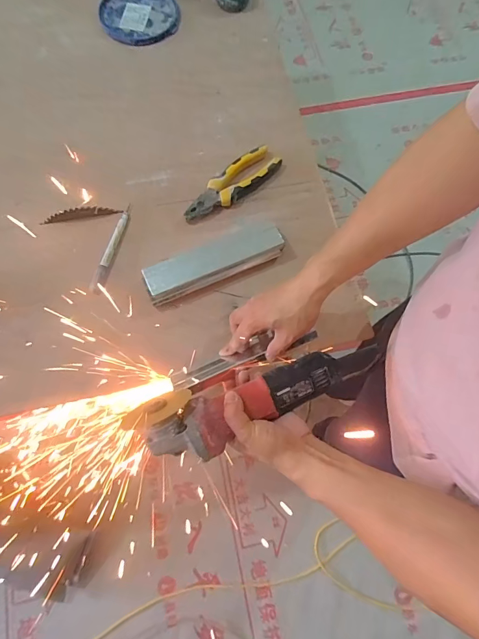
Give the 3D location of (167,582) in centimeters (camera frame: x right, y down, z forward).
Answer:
(-22.0, 79.9, 112.9)

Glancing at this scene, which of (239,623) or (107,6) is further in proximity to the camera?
(239,623)

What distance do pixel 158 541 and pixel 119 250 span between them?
0.972m

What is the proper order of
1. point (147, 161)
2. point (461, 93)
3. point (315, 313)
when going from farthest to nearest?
point (461, 93) > point (147, 161) > point (315, 313)

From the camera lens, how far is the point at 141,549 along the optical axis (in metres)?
1.138

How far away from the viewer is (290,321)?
1.485 ft

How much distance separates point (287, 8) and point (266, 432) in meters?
2.075

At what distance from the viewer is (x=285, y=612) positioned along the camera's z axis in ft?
3.613

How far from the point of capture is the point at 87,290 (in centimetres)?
56.8

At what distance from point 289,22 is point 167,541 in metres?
2.205

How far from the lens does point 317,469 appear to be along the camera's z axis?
0.417 metres

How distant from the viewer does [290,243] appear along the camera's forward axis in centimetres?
60.2

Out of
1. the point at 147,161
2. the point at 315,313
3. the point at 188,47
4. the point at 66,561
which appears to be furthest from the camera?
the point at 66,561

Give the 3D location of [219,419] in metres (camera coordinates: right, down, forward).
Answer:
(-0.025, 0.123, 0.456)

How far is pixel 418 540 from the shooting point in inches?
13.03

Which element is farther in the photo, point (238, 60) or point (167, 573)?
point (167, 573)

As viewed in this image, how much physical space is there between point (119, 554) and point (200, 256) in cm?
103.9

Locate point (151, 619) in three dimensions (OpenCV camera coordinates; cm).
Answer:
(-26.3, 89.5, 110.8)

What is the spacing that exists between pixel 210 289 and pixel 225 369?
0.137m

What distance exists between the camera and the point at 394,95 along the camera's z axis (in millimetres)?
1656

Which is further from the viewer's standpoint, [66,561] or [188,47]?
[66,561]

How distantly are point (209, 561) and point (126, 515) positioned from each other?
0.293 m

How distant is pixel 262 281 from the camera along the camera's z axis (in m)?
0.595
